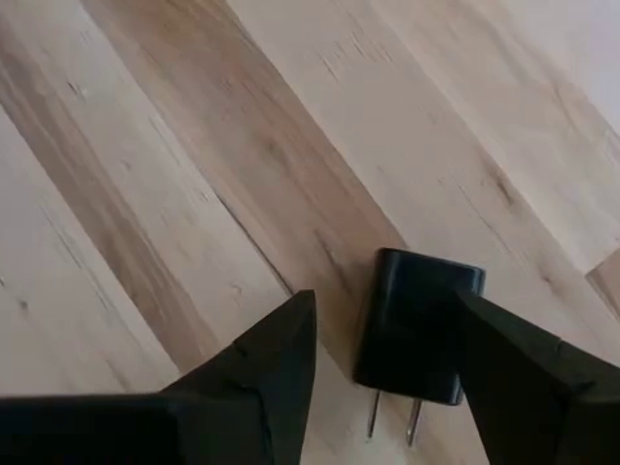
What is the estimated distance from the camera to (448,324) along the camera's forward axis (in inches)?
4.49

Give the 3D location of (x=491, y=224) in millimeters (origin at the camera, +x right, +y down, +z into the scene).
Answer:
(65, -3, 143)

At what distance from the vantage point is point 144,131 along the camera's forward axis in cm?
16.0

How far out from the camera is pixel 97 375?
15.0cm

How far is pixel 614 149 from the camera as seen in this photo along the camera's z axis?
14.2 cm

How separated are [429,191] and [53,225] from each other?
0.444ft

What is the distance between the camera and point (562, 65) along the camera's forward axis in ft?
0.484

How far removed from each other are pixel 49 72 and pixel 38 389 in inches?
4.51

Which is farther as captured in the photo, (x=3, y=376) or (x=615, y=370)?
(x=3, y=376)

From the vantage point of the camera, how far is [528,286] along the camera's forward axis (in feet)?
0.456

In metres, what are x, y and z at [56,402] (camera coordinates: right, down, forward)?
(-0.022, 0.015, 0.038)

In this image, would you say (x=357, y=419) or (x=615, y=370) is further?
(x=357, y=419)

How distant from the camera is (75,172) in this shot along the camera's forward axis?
16.1cm

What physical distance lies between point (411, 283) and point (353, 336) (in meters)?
0.036

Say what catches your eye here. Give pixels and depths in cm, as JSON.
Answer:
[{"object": "black plug", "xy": [417, 327], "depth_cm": 11.6}]

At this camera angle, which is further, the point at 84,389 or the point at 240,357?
the point at 84,389

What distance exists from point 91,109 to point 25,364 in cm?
9.3

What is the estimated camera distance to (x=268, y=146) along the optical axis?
15.5cm
